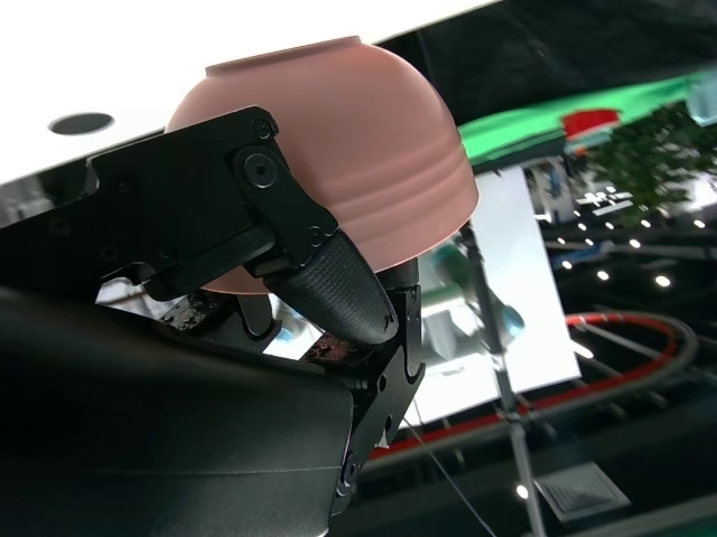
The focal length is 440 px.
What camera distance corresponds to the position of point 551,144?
1.118 m

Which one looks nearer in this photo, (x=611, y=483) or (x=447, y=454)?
(x=611, y=483)

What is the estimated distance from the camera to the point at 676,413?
3.369 metres

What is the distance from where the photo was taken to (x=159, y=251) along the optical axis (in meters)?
0.076

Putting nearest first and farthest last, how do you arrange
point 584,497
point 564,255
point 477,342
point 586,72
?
point 586,72 < point 477,342 < point 584,497 < point 564,255

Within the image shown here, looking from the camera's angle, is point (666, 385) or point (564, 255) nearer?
point (666, 385)

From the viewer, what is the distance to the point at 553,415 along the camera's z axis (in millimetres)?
3873

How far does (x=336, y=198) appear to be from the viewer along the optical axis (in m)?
0.127

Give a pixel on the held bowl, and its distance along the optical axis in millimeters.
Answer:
(336, 157), 128 millimeters

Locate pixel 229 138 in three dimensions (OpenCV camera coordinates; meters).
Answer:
(-0.025, -0.025, 0.083)

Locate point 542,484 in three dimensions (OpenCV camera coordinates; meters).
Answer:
(1.266, 1.496, 3.055)

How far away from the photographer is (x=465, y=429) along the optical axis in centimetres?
364.5

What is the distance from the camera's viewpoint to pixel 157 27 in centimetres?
32.4

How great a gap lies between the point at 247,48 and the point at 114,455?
16.57 inches

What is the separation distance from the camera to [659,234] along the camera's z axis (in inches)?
198.61

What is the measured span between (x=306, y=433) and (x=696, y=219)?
6.051 metres

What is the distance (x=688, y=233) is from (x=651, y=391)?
6.929 feet

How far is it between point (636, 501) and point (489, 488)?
0.947 m
